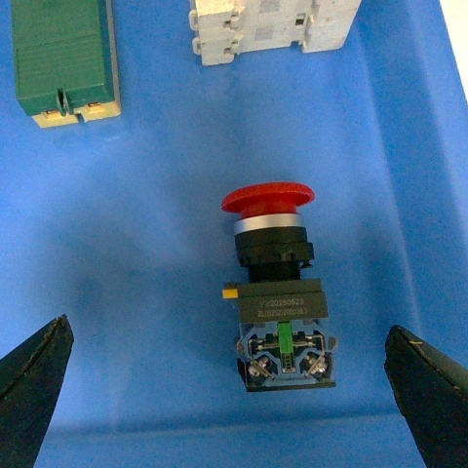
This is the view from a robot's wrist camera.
**Does dragging the green-topped block located at <63, 58> rightward take it away from the middle of the image?**
No.

**Which of the button located at <280, 302> or the white component leaves more empty space between itself and the top of the image?**
The button.

**Which horizontal direction in the camera image points from the white component toward the green-topped block located at <63, 58>: right or left?**
Left.

**Reading the picture downward from its upper edge, which comes last, the button located at <280, 302> or the green-topped block located at <63, 58>?**
The button.

